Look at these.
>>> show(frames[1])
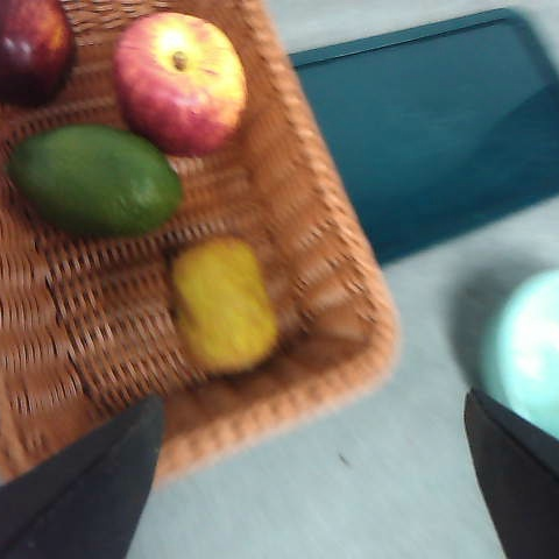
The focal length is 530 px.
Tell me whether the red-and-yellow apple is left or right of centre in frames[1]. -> Left.
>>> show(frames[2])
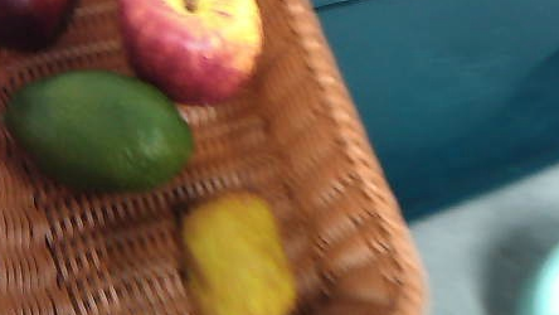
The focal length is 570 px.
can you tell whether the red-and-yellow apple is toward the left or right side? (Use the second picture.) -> Left.
